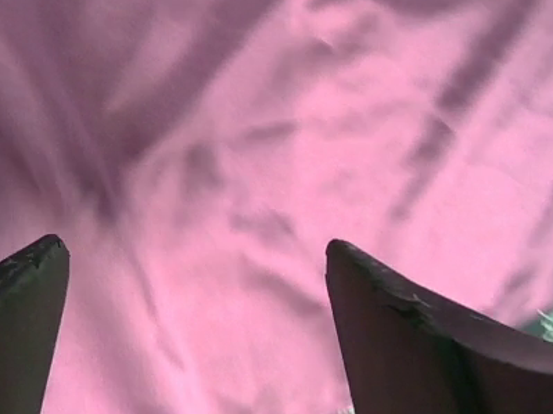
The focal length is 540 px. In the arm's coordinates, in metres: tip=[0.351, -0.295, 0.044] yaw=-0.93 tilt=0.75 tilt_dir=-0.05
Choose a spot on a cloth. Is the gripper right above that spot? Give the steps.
Cloth: at (200, 61)
Going straight down, the gripper lands at: (144, 209)
Gap right in the image ≈ 0.020 m
Gap up in the image ≈ 0.047 m
Image right, in the arm's axes = (cos(yaw), sin(yaw)) = (cos(-0.93), sin(-0.93)) = (0.598, -0.802)
Image up, in the arm's axes = (-sin(yaw), cos(yaw)) = (0.802, 0.598)
Move = gap right × image right + gap up × image up = 0.020 × (0.598, -0.802) + 0.047 × (0.802, 0.598) = (0.050, 0.012) m
Goal = tip + move = (0.351, -0.295) + (0.050, 0.012) = (0.401, -0.283) m
Distance to move = √(0.050² + 0.012²) = 0.051 m
Lined up (within 0.02 m)? 0.051 ≥ 0.02, so no
